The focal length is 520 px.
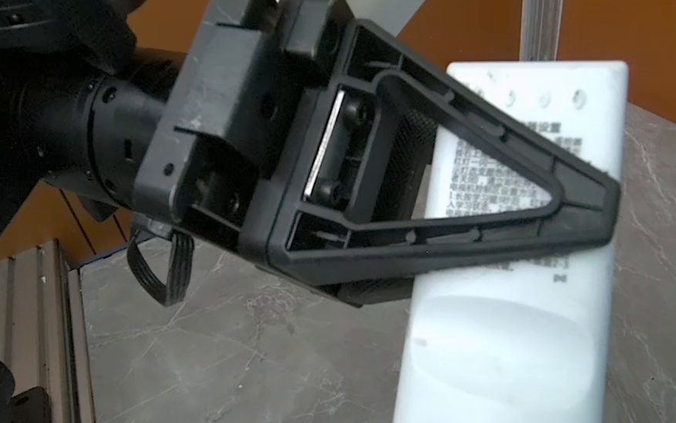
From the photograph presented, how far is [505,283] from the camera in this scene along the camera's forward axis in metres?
0.126

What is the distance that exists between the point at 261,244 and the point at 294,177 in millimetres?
18

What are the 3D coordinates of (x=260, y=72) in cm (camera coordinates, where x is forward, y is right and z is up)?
(12.6, -1.8, 3.1)

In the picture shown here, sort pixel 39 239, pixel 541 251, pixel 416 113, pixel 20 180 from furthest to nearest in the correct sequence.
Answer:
1. pixel 39 239
2. pixel 20 180
3. pixel 416 113
4. pixel 541 251

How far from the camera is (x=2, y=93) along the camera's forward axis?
7.24 inches

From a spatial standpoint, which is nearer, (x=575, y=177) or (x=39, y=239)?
(x=575, y=177)

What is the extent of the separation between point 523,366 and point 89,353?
1.548 feet

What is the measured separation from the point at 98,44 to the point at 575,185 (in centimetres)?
14.3

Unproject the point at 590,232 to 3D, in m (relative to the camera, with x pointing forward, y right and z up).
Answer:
(0.117, 0.058, -0.004)

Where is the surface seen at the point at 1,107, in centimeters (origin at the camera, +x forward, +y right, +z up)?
(18.4, -11.3, 3.3)

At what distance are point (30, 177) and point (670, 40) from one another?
70.4cm

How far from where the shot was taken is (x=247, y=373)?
17.77 inches

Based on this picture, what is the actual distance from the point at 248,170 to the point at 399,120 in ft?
0.142

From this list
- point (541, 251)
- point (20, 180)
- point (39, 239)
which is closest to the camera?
point (541, 251)

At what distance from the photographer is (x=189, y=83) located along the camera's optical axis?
12.6 cm

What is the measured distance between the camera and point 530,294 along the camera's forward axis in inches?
4.84

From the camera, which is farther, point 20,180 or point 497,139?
point 20,180

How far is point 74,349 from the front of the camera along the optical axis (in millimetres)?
505

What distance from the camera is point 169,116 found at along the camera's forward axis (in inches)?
4.94

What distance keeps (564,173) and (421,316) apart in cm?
4.9

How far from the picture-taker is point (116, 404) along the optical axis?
0.450 meters

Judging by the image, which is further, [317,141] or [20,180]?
[20,180]

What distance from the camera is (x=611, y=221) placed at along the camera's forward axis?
116 millimetres
